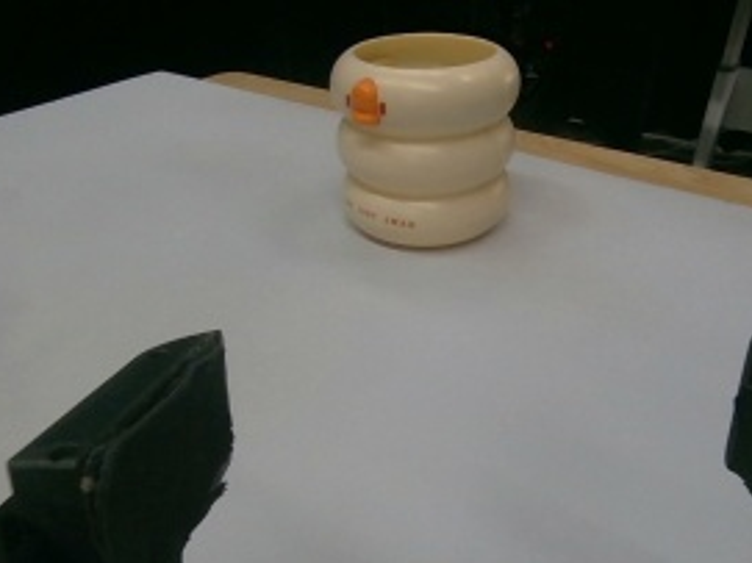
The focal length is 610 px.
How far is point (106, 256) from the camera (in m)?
0.349
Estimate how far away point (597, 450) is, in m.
0.229
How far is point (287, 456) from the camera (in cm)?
22.9
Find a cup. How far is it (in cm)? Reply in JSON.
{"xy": [425, 137], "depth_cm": 30.5}
